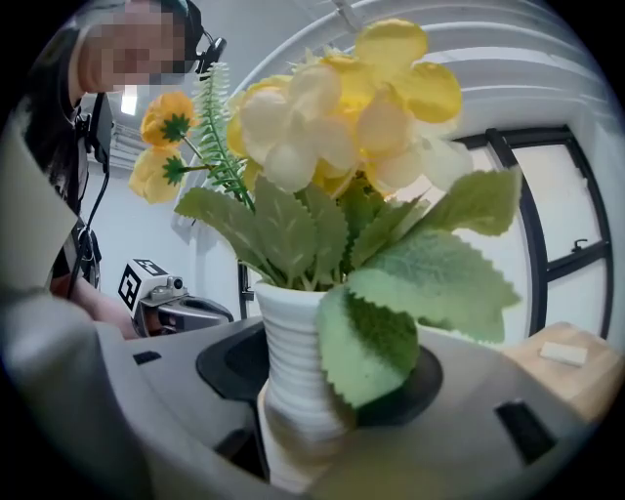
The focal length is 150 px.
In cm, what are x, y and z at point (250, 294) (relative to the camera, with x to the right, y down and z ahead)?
(-76.3, 57.2, 164.8)

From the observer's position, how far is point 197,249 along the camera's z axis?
1.939 metres

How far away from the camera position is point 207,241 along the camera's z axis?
1999mm

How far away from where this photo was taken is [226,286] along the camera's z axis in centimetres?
170.2

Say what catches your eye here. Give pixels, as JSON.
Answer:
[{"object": "white ribbed vase", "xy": [294, 362]}]

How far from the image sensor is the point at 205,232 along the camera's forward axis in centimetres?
210.0

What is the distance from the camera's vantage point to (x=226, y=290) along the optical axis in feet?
5.560

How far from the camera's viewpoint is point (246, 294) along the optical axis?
5.547ft

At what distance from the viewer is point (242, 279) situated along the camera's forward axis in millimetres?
1729

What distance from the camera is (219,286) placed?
1.748 m
